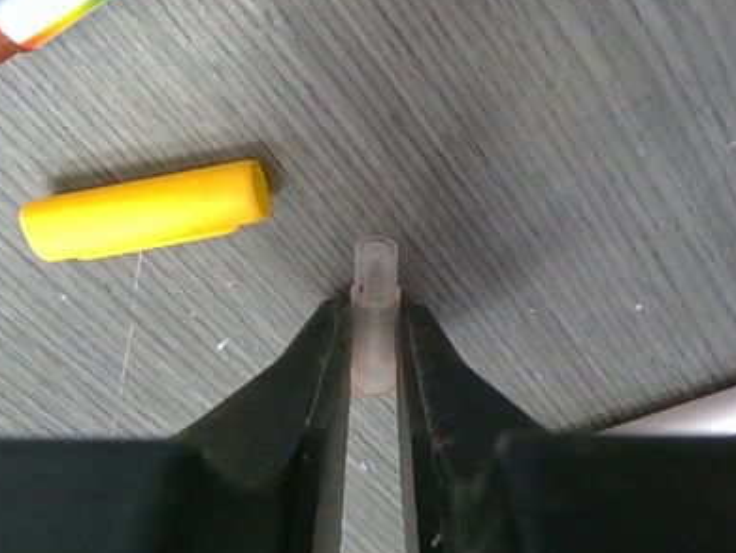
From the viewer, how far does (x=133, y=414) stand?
6.70 inches

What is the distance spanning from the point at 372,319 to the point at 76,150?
6.2 centimetres

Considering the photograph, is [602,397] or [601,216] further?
[602,397]

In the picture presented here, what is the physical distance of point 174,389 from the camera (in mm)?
165

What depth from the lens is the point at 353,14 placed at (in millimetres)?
115

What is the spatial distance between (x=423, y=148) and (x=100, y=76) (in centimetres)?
5.6

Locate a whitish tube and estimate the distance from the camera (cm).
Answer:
(376, 284), 14.3 cm

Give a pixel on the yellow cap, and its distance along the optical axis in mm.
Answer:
(146, 212), 127 mm

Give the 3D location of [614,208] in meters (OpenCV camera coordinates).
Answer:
(0.045, -0.013, 0.135)

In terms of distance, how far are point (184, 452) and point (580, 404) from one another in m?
0.139

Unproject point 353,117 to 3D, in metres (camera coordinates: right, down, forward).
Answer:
(-0.002, -0.027, 0.126)

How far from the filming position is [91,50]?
0.120 m

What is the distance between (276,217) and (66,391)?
0.068 metres

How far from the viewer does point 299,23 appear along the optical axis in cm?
11.6

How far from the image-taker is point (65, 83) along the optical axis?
0.405 feet

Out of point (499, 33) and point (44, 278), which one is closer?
point (499, 33)

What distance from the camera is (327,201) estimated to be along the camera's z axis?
0.445 feet

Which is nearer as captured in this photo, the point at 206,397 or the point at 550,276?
the point at 550,276

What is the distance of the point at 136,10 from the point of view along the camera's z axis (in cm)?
11.6
